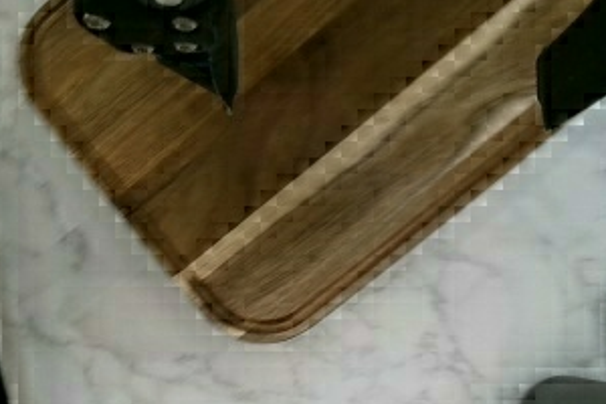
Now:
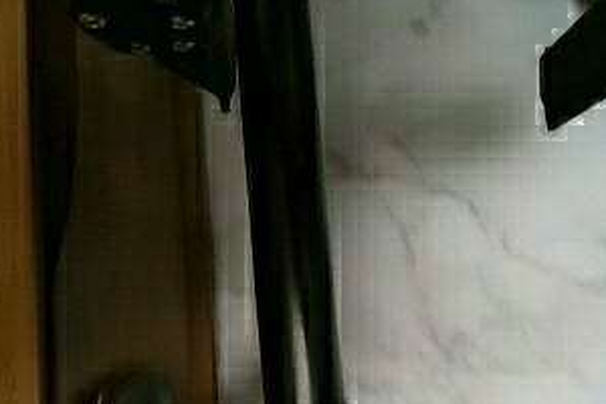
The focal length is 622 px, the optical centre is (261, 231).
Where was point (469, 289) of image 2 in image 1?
[116, 396]
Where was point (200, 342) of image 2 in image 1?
out of view
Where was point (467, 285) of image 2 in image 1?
[115, 394]
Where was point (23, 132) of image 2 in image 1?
out of view
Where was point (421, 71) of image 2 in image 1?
[78, 288]
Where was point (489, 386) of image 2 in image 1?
out of view
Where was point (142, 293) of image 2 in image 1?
out of view
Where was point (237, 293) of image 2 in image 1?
out of view
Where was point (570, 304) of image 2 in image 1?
[162, 395]
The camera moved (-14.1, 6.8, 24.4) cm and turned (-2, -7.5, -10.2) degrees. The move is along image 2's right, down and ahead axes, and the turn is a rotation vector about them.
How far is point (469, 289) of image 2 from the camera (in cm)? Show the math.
Same point in image 1: (116, 396)
Lens distortion: small
Without the rotation = (116, 396) rotated by (2, 7.5, 10.2) degrees = (176, 349)
Parallax in x = 176 - 469 = -293 px
Pixels from centre = 176 - 261 = -85 px
Depth = (focal length * move right - pixels from centre * move ahead) / parallax = (622 * (-14.1) - (-85) * 24.4) / (-293) = (-8770.2 - (-2074)) / (-293) = -6696.2 / (-293) = 22.9 cm
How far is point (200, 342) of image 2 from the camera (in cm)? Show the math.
Same point in image 1: out of view, so can't triangulate
Depth ≈ 23.6 cm
